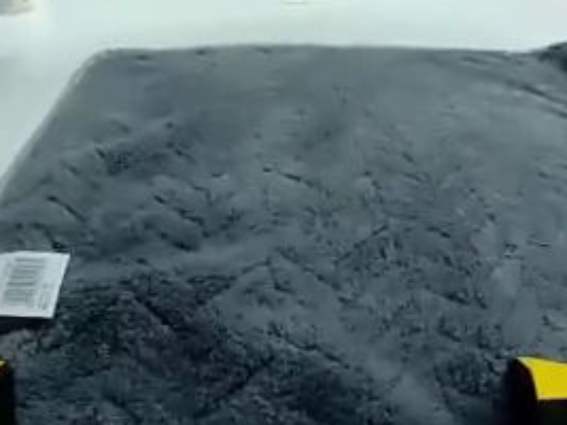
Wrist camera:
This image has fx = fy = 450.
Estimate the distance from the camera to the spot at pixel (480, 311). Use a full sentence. The distance from the camera to the spot at pixel (480, 311) comes out to 13.7 centimeters.
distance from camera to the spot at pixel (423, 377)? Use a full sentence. The scene depth at the spot at pixel (423, 377) is 11.9 centimeters.
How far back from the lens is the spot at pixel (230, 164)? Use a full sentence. Looking through the camera, the spot at pixel (230, 164) is about 20.5 centimeters away.
